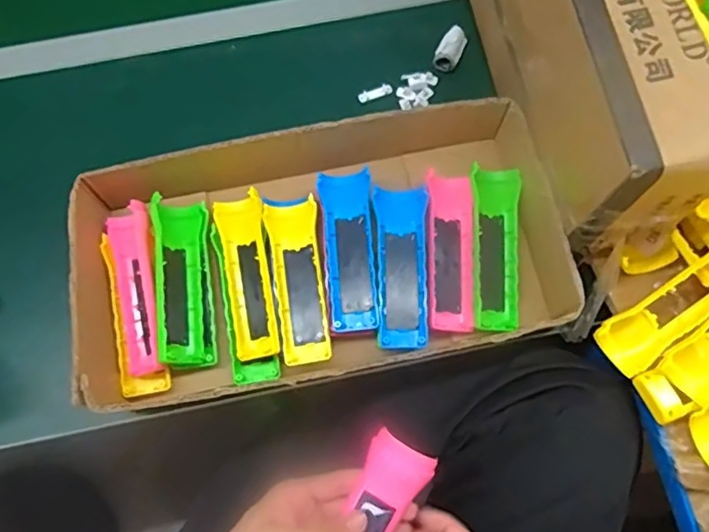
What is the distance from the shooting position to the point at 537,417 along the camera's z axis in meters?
0.503

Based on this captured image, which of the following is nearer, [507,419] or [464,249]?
[507,419]

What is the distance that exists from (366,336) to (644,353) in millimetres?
236

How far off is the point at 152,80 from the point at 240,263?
0.813 feet

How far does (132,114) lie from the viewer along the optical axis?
64.5 centimetres

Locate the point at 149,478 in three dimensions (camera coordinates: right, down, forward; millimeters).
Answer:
(-428, 444, 1225)

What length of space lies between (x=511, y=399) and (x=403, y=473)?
13.2cm

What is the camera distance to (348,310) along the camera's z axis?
561 mm

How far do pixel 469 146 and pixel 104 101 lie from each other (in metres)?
0.396

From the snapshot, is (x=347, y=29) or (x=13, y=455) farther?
(x=13, y=455)

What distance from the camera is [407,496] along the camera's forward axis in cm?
44.0

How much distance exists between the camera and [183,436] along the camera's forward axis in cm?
126.6

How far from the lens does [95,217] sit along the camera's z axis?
0.552 metres

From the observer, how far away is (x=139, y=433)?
4.250 feet

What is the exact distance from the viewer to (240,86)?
67.3 centimetres

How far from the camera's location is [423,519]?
1.475 ft

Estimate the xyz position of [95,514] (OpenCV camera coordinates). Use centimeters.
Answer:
(-53.5, 51.2, 121.0)

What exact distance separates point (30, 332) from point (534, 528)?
19.78 inches

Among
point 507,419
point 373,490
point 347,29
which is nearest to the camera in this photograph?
point 373,490

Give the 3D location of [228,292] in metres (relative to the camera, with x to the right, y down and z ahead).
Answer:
(-0.119, 0.025, 0.556)

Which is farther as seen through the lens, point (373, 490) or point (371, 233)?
point (371, 233)

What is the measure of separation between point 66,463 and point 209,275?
3.227 ft

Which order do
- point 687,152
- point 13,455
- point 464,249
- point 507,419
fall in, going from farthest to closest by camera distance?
point 13,455
point 464,249
point 507,419
point 687,152
